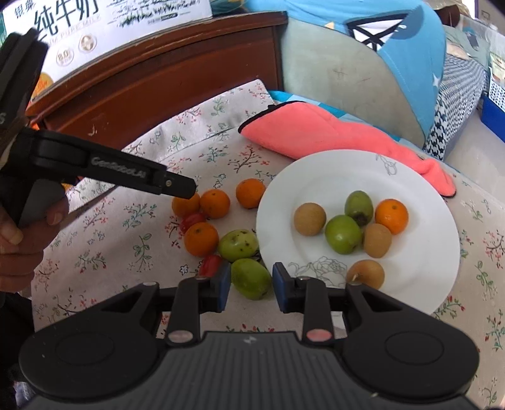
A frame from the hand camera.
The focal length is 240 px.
Which way, left or right, should the white plate at 419,268 be dragged across the image to reach the green fruit at 251,278?
left
Picture-wise, is the white plate at 419,268 up or down from the coral towel at 303,132?
down
Using the white plate at 419,268 as the anchor, say whether the coral towel at 303,132 is right or left of it in the image.
left
is the coral towel at 303,132 down or up from the green fruit at 251,278 in the frame
up
Can you confirm whether the green fruit at 251,278 is narrower than 50 mm? Yes or no?
yes
With respect to the camera, is the coral towel at 303,132 moved farther or closer when it's brought to the green fruit at 251,278?
closer
With the coral towel at 303,132 as the destination, does the white plate at 419,268 travel closer to the camera or farther from the camera?
farther
